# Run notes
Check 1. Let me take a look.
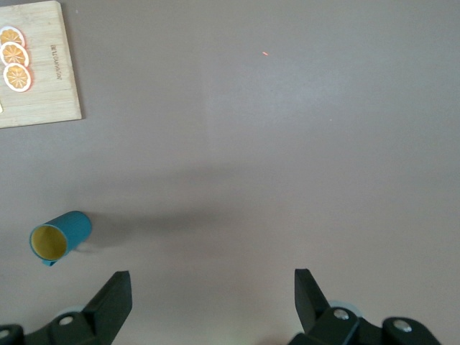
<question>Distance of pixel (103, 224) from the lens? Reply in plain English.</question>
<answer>The depth is 654 millimetres.</answer>
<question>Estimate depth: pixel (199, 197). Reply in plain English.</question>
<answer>Looks like 631 millimetres.</answer>
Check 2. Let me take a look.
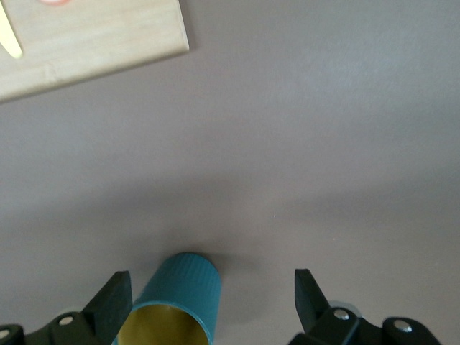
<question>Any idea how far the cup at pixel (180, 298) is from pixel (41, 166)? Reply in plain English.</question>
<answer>~217 millimetres</answer>
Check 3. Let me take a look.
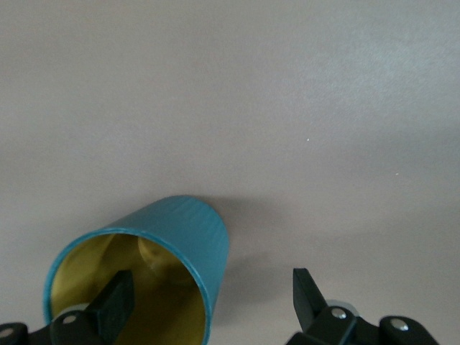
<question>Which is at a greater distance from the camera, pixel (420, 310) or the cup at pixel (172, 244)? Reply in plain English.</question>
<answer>Pixel (420, 310).</answer>
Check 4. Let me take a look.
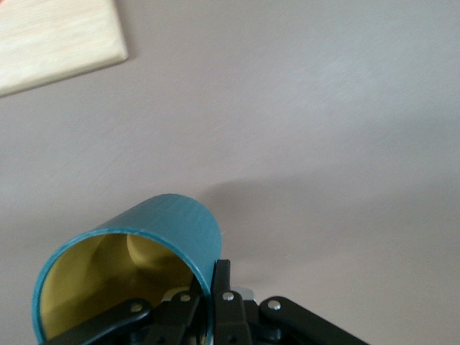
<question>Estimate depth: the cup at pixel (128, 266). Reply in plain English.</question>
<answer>Close to 196 millimetres.</answer>
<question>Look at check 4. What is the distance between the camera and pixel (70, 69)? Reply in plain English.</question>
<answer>Close to 257 millimetres.</answer>
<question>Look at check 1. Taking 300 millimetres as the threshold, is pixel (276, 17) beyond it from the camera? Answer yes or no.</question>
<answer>yes</answer>
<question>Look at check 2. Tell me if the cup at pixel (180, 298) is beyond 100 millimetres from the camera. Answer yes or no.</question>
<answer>yes</answer>
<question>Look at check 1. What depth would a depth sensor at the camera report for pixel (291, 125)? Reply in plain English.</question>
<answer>It's roughly 595 millimetres from the lens.</answer>
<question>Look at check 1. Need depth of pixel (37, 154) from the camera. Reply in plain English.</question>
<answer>About 630 millimetres.</answer>
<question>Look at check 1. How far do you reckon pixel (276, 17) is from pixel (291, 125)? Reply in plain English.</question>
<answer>Just about 220 millimetres.</answer>
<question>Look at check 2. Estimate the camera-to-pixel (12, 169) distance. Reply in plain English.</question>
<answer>Close to 310 millimetres.</answer>
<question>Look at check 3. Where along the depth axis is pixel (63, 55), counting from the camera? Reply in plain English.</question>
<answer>About 218 millimetres.</answer>
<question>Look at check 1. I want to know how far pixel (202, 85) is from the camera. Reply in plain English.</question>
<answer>Approximately 588 millimetres.</answer>
